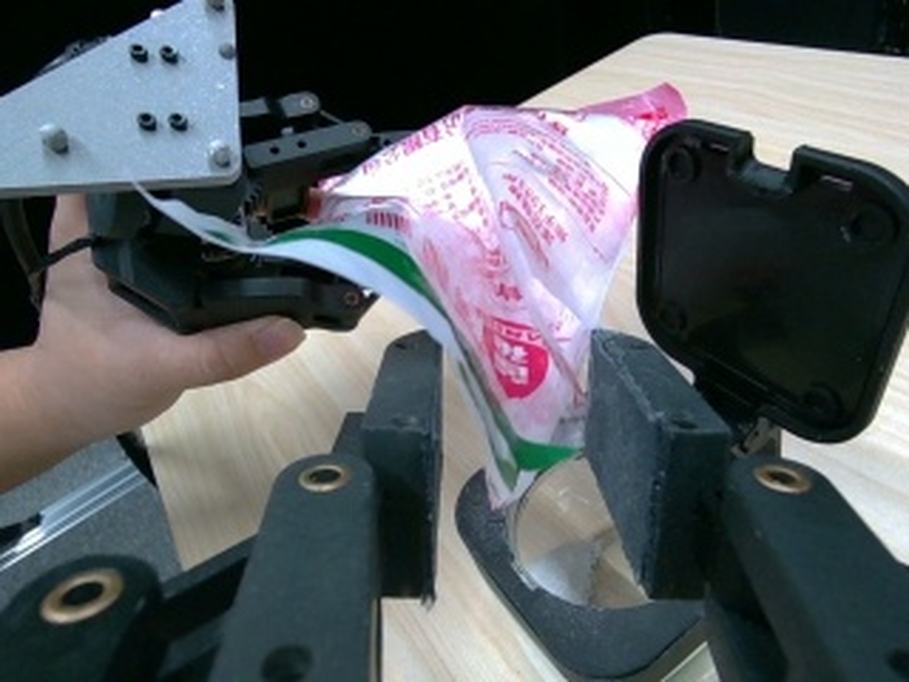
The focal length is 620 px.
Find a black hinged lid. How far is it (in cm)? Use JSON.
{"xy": [788, 251], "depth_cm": 14.3}
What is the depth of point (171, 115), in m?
0.152
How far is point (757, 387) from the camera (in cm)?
17.0
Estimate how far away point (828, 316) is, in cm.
14.1
